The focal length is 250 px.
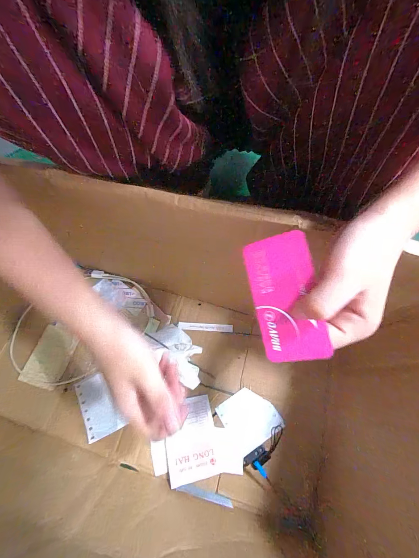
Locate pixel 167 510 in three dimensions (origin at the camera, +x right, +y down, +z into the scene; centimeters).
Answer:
(-5.1, 28.4, 30.8)

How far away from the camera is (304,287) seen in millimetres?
171

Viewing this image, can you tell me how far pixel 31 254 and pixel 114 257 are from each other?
0.185 meters

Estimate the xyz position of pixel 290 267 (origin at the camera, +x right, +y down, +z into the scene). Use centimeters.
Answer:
(5.7, -0.9, 17.8)

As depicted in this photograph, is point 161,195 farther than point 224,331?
No

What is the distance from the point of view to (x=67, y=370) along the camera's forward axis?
38.5 cm

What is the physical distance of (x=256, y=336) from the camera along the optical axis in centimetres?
40.1

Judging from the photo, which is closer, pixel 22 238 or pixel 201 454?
pixel 22 238

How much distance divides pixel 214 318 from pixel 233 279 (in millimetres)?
74

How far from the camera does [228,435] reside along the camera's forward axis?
1.163 feet

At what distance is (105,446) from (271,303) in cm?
33.1

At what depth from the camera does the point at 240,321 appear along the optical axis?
0.413 meters

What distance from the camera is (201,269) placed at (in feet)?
1.459

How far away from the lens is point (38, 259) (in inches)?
8.69

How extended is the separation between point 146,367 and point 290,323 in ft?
0.374

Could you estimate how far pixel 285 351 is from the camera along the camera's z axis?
0.581 ft

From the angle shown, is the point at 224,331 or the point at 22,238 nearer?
the point at 22,238

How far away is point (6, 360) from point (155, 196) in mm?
378

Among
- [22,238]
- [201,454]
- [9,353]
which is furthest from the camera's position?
[9,353]

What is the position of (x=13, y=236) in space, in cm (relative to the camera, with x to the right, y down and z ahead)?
(-17.0, -3.7, 21.5)

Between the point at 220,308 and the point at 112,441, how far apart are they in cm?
24.8

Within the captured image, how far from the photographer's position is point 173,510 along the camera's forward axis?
310 millimetres

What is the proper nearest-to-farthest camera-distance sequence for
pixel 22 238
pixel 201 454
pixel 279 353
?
1. pixel 279 353
2. pixel 22 238
3. pixel 201 454
